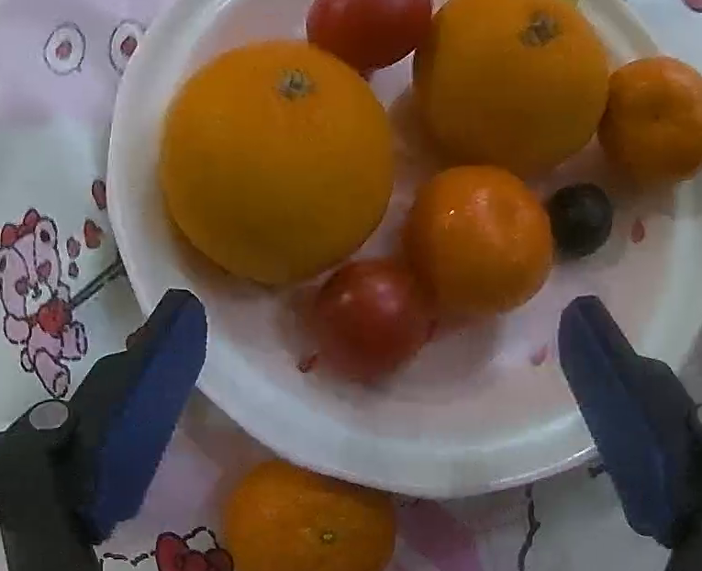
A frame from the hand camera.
Quick one: depth of pixel (121, 263)? -> 0.151 m
Can you tell how far the plate seen at (451, 470) is from the camera? -> 0.140 m
how about the red tomato seen at (373, 314), is it farther than 0.3 m from the camera
Write 1 for yes and 0 for no. -> 0
